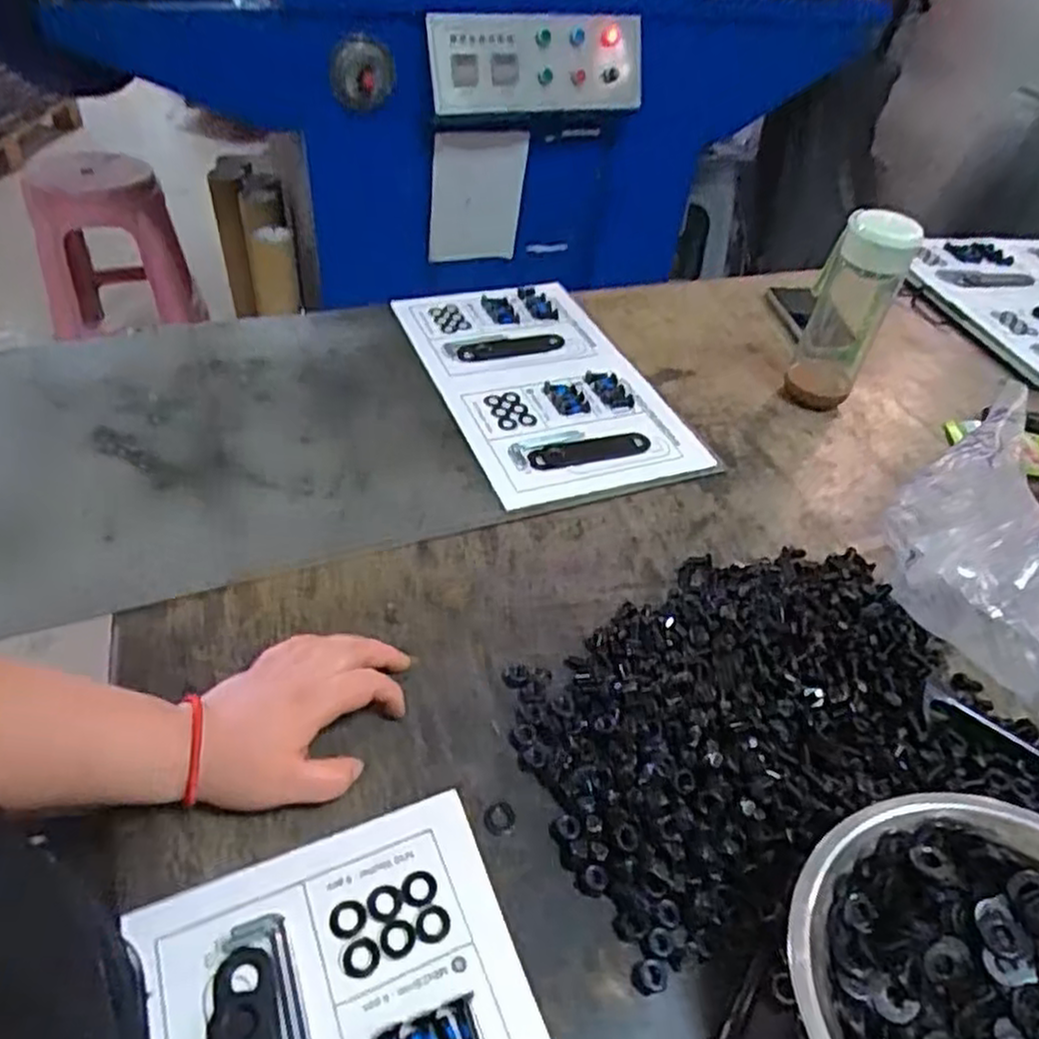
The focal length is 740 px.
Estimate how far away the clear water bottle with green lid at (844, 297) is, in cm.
77.7
